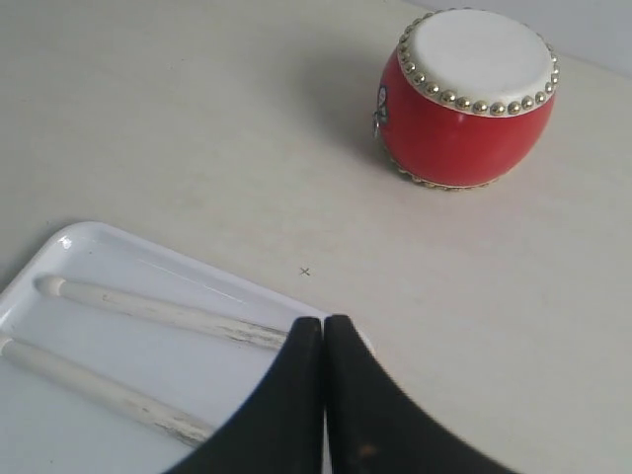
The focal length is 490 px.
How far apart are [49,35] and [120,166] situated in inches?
8.18

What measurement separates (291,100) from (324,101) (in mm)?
32

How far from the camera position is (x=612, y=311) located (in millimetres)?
368

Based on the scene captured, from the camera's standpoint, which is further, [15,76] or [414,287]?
[15,76]

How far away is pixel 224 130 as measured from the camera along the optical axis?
17.96 inches

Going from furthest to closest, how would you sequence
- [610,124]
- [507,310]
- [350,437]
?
[610,124]
[507,310]
[350,437]

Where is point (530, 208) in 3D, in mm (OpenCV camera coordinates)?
(185, -8, 419)

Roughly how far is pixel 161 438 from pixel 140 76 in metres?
0.34

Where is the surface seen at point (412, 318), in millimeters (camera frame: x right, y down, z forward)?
(72, 74, 358)

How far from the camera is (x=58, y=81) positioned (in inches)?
18.96

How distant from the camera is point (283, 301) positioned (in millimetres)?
355

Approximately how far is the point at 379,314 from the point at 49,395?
8.95 inches

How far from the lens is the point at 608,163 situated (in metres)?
0.45

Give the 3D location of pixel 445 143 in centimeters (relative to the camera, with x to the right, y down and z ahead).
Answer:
(9.9, -5.6, 36.8)

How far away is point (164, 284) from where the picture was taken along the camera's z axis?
364mm

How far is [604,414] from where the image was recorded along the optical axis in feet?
1.07

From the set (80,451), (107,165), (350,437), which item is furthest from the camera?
(107,165)

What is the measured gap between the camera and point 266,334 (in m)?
0.35

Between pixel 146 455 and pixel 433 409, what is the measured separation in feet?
0.60

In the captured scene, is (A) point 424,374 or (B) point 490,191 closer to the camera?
(A) point 424,374

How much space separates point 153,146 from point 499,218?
309 millimetres

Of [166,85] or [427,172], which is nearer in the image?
[427,172]

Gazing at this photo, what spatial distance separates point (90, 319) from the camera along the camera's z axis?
347mm
